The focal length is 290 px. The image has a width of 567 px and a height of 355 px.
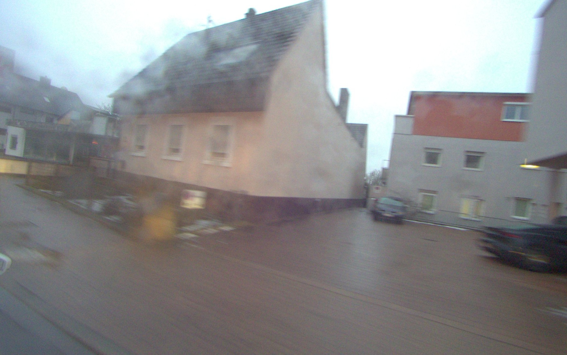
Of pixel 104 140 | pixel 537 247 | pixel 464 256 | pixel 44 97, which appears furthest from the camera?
pixel 44 97

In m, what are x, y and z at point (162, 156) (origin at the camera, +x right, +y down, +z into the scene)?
(-4.89, -1.11, 11.67)

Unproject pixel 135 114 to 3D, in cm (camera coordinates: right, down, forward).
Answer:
(-670, -307, 1304)

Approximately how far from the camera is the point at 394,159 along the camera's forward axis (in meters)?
24.3

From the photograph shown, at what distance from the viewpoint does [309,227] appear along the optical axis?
9968 mm

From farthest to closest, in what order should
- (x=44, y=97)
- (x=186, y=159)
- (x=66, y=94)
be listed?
(x=66, y=94) → (x=44, y=97) → (x=186, y=159)

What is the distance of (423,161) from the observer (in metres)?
23.7

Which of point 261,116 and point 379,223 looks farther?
point 379,223

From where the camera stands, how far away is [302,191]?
1328 centimetres

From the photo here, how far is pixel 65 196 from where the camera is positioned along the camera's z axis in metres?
8.56

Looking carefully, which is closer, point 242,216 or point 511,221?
point 242,216

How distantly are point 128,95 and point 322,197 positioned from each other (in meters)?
11.0

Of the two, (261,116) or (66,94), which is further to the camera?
(66,94)

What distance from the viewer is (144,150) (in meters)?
12.7

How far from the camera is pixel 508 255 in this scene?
25.5 feet

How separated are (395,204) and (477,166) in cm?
1529

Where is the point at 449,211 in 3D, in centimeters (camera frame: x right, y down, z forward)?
(1286, 196, 2280)

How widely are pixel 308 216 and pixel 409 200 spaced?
46.2 feet

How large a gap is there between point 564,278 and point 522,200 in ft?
58.8

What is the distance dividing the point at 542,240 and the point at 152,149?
13.3m

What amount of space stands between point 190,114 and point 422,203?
1989cm

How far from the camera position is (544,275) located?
7.06 meters

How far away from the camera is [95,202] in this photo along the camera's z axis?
8.54m
